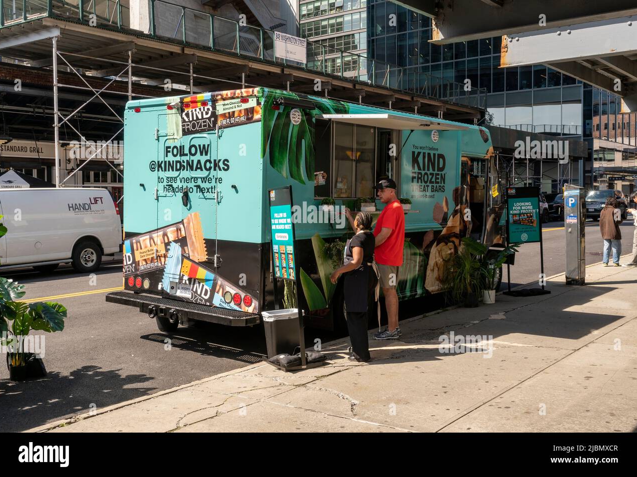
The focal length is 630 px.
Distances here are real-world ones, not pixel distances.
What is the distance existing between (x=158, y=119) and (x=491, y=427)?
566 centimetres

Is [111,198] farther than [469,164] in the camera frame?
Yes

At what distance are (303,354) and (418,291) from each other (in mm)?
3438

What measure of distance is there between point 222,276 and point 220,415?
2.51 meters

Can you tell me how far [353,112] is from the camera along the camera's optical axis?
27.1 feet

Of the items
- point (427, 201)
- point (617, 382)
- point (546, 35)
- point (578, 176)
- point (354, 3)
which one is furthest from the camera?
point (354, 3)

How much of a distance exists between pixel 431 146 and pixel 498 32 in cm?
241

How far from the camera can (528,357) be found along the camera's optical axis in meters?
7.28

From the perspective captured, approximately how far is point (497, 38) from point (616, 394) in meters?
57.5

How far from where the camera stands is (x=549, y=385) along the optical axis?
6.13 metres

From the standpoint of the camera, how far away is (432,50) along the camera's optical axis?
196ft

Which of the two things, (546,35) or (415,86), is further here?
(415,86)

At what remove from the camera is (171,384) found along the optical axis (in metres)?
6.59

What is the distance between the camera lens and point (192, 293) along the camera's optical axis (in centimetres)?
796

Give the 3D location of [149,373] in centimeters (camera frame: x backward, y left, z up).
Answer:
(-696, 186, -149)

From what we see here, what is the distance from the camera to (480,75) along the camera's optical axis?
58.1m

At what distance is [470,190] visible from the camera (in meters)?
11.3

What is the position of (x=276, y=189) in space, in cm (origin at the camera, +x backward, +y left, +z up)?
(-690, 46, 54)

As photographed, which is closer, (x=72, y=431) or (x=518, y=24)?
(x=72, y=431)

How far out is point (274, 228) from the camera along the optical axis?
700 cm

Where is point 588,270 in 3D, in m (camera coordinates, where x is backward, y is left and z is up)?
(-15.28, -6.52, -0.78)

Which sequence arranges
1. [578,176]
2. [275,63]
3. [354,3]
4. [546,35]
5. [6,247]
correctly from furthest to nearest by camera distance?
[354,3], [578,176], [275,63], [6,247], [546,35]

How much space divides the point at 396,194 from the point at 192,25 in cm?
1726
